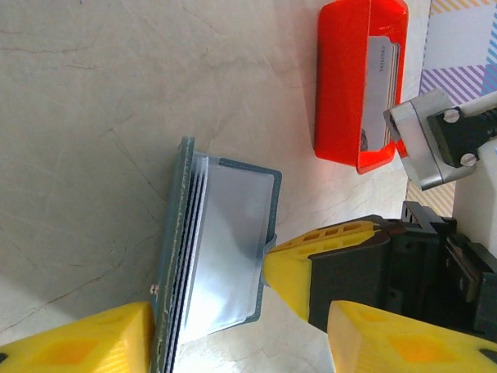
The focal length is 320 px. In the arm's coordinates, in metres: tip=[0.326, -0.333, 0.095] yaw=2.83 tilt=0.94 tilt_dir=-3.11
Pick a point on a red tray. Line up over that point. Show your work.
Red tray: at (337, 90)
Spot straight below the gripper: (106, 261)
Offset right in the picture ≈ 0.171 m
Offset up in the picture ≈ 0.086 m
Picture right, in the arm's axes = (cos(yaw), sin(yaw)) = (cos(2.83), sin(2.83)) = (-0.952, 0.307)
Picture up, in the arm's axes = (-sin(yaw), cos(yaw)) = (-0.307, -0.952)
Move = offset right × picture right + offset up × picture up = 0.171 × (-0.952, 0.307) + 0.086 × (-0.307, -0.952) = (-0.189, -0.029) m
Goal = tip + move = (0.326, -0.333) + (-0.189, -0.029) = (0.137, -0.362) m
Length of the move = √((-0.189)² + (-0.029)²) = 0.191 m
Already lined up (within 0.02 m)? 0.191 ≥ 0.02, so no
